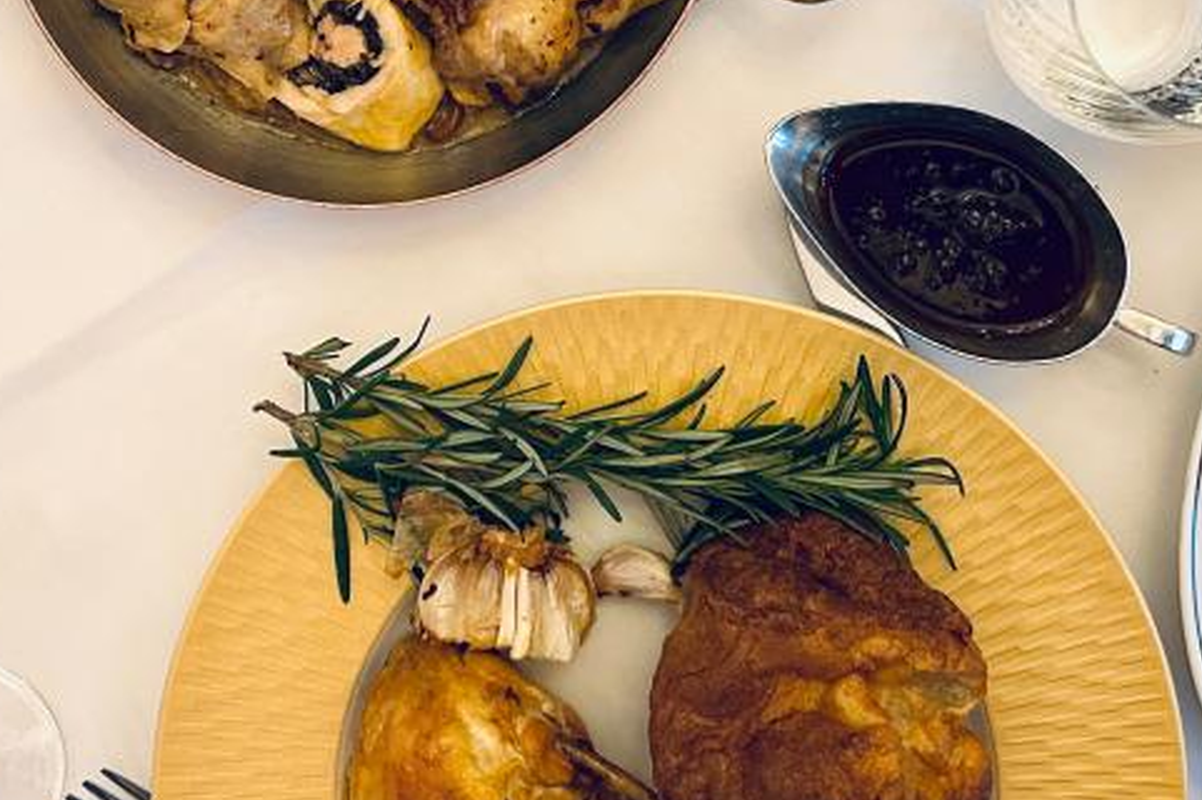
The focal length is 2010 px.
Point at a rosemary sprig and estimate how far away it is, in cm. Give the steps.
Pixel: (596, 451)
Edge pixels: (261, 411), (960, 476)
Size in the image = √((960 - 261)² + (476 - 411)²) = 702 px
Physical size ≈ 20.3 cm
Distance from the camera = focal length × physical size / size in the image = 2010 × 20.3 / 702 = 58.1 cm
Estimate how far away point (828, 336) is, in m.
0.588
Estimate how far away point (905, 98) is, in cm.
61.8
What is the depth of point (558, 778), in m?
0.577
